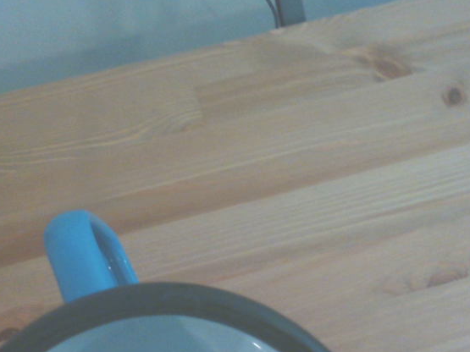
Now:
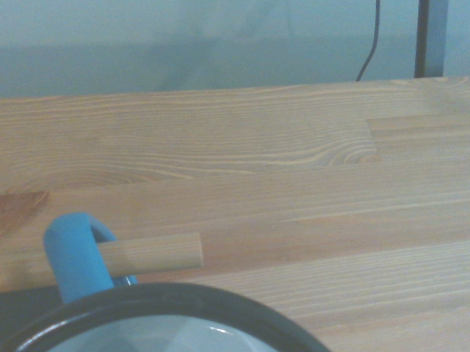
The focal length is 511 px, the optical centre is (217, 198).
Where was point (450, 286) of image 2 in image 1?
[265, 236]
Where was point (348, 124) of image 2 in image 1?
[175, 95]
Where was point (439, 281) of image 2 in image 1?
[254, 233]
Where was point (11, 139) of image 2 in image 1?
out of view
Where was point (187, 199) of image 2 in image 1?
[11, 192]
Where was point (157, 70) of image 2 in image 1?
hidden
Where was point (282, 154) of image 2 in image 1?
[106, 135]
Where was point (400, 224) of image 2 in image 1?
[219, 184]
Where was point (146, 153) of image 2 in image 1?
out of view
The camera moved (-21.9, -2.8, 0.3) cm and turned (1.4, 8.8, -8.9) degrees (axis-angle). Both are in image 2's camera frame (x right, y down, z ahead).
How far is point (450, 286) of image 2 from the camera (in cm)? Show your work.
In image 1: (265, 236)
Lens distortion: small
With the camera's turn undone = (265, 236) rotated by (-1.4, -8.8, 8.9) degrees = (179, 249)
Disparity in x = 179 - 450 = -271 px
Pixels from centre = 179 - 217 = -38 px
Depth = (focal length · move right - pixels from centre · move ahead) / disparity = (511 · (-21.9) - (-38) · 0.3) / (-271) = (-11190.9 - (-11.4)) / (-271) = -11179.5 / (-271) = 41.3 cm
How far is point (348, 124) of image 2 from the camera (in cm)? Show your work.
In image 1: (175, 95)
Lens distortion: small
With the camera's turn undone = (175, 95) rotated by (-1.4, -8.8, 8.9) degrees = (111, 94)
Disparity in x = 111 - 348 = -237 px
Pixels from centre = 111 - 217 = -106 px
Depth = (focal length · move right - pixels from centre · move ahead) / disparity = (511 · (-21.9) - (-106) · 0.3) / (-237) = (-11190.9 - (-31.8)) / (-237) = -11159.1 / (-237) = 47.1 cm
